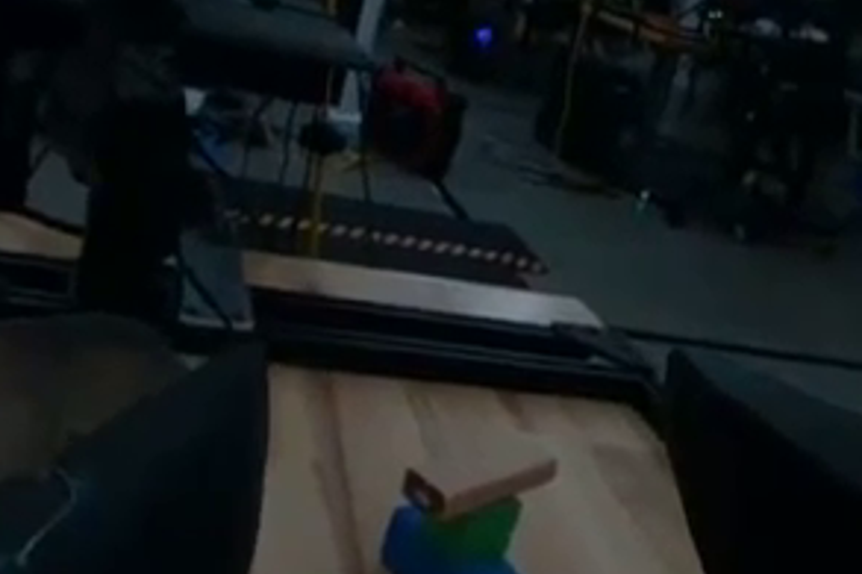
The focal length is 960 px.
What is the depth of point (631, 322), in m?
3.129
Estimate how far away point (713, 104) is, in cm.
469.0
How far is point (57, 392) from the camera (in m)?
0.436
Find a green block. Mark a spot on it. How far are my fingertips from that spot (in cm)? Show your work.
Where the fingertips would meet: pixel (474, 383), depth ~ 10.9 cm
Green block: pixel (475, 537), depth ~ 41.5 cm
Forward = object depth - fingertip depth = 41.5 - 10.9 = 30.6 cm
Right of the fingertips ~ 3.0 cm
Down from the fingertips ~ 11.9 cm
Distance = sqrt(forward**2 + right**2 + down**2) = sqrt(30.6**2 + 3.0**2 + 11.9**2) = 33.0 cm
